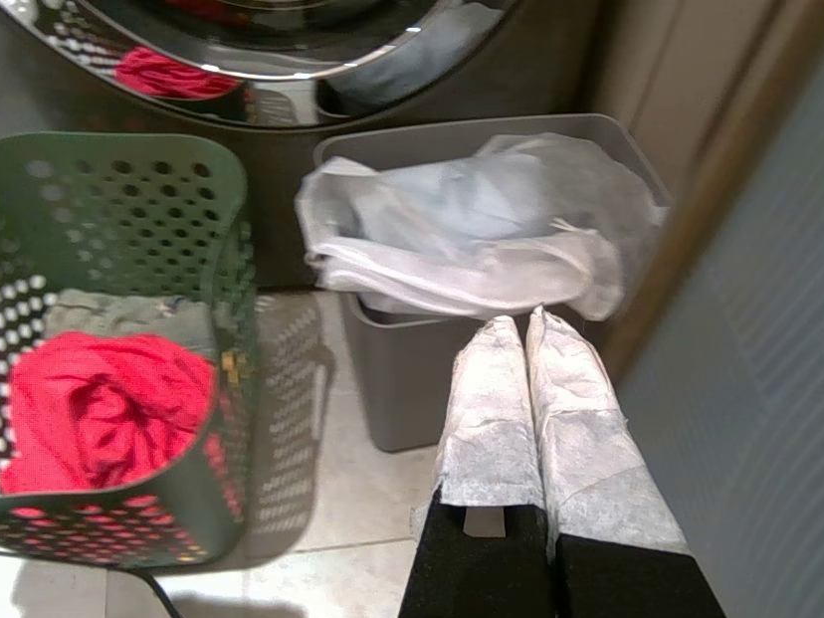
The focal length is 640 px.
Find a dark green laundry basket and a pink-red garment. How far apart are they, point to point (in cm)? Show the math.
Dark green laundry basket: at (94, 212), depth: about 69.5 cm
Pink-red garment: at (151, 73), depth: about 61.6 cm
Gap in the image plane: about 15.5 cm
Depth gap = 69.5 - 61.6 = 7.9 cm
Distance = sqrt(gap in the image plane^2 + depth gap^2) = sqrt(15.5^2 + 7.9^2) = 17.4 cm
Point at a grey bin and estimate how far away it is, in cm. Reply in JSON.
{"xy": [403, 346], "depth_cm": 59.6}
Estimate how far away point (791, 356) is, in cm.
37.5
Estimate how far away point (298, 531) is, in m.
0.737
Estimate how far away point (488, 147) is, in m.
0.731
